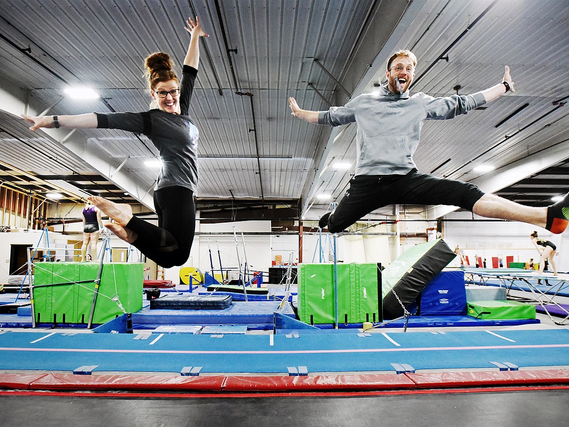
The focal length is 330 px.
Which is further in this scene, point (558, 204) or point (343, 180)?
point (343, 180)

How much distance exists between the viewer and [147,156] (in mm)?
8886

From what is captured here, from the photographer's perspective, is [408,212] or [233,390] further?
[408,212]

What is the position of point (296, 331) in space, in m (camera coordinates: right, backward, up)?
(0.16, -4.57, -1.61)

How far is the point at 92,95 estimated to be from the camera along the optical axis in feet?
18.0

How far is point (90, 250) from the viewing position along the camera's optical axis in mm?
6198

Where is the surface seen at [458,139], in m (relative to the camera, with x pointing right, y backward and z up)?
(4.22, -8.11, 1.80)

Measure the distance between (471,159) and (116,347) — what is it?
9470mm

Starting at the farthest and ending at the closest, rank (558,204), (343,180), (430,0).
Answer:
(343,180), (430,0), (558,204)

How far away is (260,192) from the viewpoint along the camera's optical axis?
13.4m

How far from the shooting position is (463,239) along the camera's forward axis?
16899mm

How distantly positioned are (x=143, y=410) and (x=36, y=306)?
3.77 meters

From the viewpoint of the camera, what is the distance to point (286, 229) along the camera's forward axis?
16.3m

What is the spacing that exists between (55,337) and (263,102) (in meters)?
4.88

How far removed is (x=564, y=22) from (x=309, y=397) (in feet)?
18.5

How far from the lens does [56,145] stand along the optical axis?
7606 millimetres

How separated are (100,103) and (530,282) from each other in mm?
12842

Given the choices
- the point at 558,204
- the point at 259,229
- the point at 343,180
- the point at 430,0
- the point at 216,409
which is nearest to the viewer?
the point at 558,204

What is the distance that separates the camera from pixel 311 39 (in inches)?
185

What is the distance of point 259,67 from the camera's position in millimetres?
5328

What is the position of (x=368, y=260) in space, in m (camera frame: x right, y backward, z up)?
(4.07, -16.12, -2.27)

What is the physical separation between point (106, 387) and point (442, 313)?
524 centimetres
